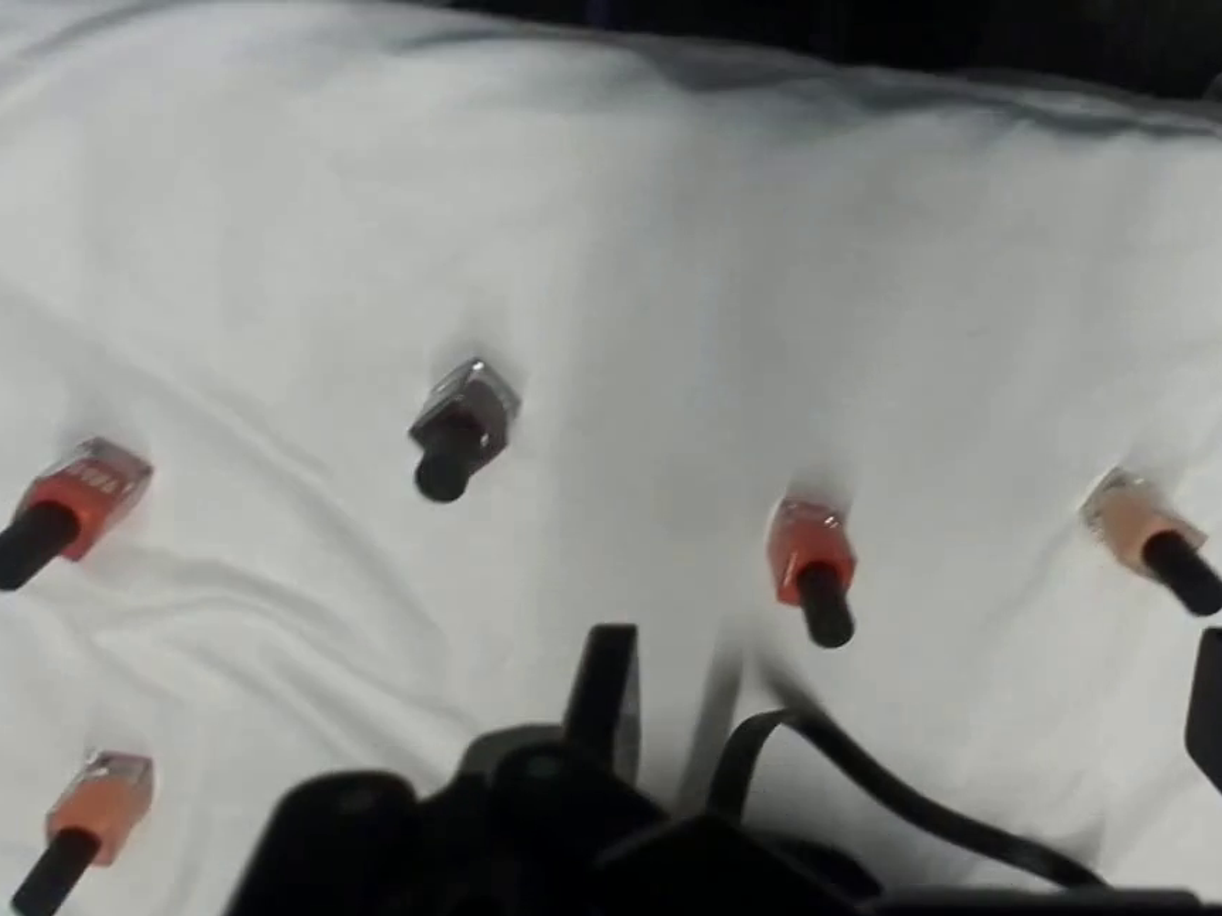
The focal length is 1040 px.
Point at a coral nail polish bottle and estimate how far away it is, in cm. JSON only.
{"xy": [104, 804], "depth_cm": 44.4}
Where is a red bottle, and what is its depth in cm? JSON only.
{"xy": [85, 493], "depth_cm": 38.1}
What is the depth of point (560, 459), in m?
0.426
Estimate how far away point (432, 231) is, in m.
0.384
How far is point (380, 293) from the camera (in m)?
0.393
